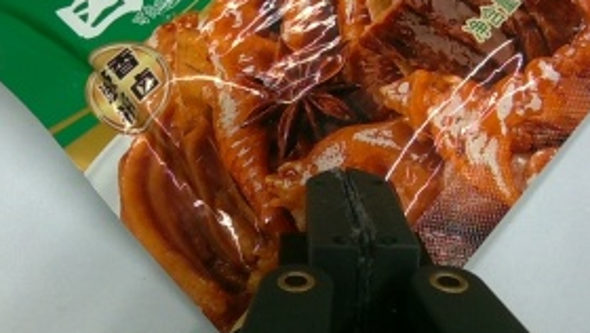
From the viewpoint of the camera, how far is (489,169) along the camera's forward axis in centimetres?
11.2

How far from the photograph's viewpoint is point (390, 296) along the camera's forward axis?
0.072 metres

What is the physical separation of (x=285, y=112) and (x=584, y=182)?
8.0 centimetres

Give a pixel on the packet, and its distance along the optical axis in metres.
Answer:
[300,53], 0.122 metres

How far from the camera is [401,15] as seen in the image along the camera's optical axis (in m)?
0.125

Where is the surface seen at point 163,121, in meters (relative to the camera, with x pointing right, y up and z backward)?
(-0.034, 0.012, -0.117)

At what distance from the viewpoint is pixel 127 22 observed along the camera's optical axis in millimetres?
127

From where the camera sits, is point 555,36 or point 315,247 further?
point 555,36

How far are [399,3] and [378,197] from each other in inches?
2.63

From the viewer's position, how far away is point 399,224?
3.05 inches

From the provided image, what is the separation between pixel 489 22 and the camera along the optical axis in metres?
0.126

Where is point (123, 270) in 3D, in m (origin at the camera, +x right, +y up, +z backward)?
(-0.043, -0.026, -0.115)

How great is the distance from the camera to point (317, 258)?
7.3 cm

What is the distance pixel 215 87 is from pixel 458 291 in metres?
0.080

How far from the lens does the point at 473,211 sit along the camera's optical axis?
0.109 meters

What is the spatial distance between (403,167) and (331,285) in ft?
0.176
